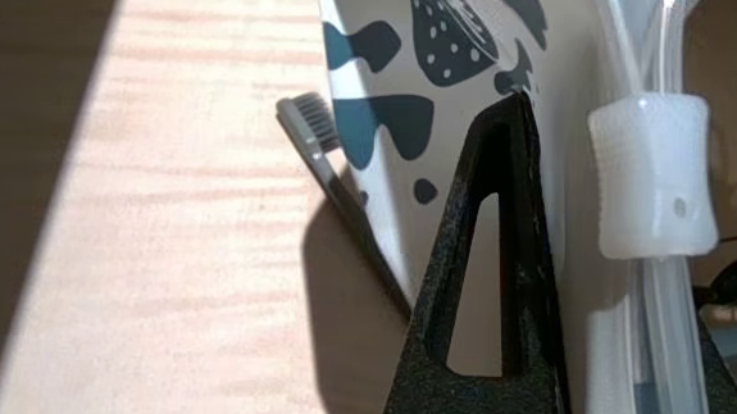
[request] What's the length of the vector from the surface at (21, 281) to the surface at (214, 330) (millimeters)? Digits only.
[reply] 61
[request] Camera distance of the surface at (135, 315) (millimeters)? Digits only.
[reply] 264
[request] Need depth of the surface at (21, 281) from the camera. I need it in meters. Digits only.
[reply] 0.268
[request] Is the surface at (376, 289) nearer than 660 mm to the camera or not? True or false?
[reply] true
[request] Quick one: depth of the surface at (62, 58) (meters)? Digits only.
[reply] 0.315
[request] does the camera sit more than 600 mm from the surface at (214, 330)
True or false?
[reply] false
